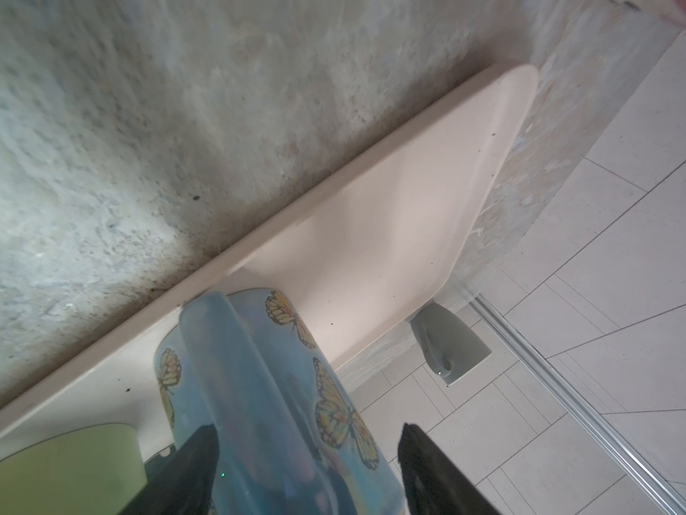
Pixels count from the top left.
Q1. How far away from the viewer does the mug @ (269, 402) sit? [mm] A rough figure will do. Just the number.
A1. 94

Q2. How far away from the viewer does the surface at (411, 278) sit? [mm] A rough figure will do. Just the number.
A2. 307

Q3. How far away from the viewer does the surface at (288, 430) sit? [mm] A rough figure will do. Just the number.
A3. 92

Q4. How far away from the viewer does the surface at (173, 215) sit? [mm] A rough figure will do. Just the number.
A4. 93

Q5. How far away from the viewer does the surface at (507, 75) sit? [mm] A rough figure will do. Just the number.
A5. 132

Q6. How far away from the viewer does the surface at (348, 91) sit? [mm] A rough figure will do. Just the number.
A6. 106

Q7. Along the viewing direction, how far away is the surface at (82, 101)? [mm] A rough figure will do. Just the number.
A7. 61

